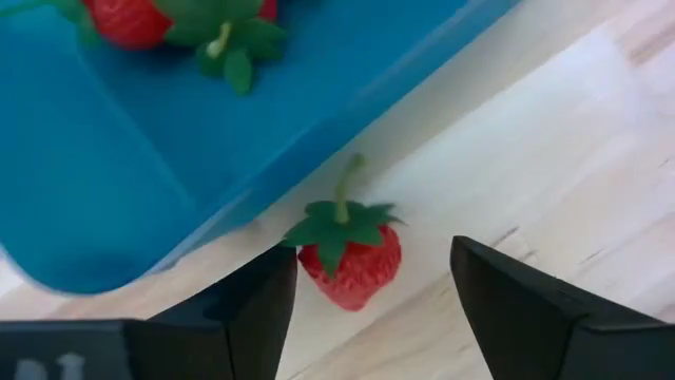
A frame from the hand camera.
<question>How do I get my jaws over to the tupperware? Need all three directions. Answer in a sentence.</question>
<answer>Your fingertips get to the tupperware if you move the hand 3.0 in left, 0.8 in up and 0.4 in forward.</answer>
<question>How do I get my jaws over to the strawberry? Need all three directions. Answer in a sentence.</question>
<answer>Your fingertips get to the strawberry if you move the hand 0.3 in left, 0.1 in up and 0.0 in back.</answer>
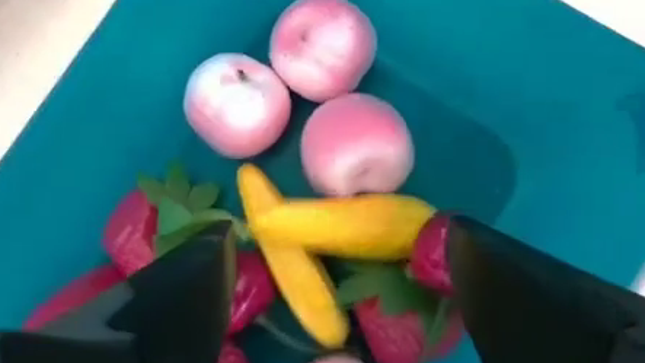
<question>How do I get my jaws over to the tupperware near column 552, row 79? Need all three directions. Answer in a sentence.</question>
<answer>Your fingertips get to the tupperware near column 552, row 79 if you move the hand 2.3 in right, 1.3 in up and 1.1 in forward.</answer>
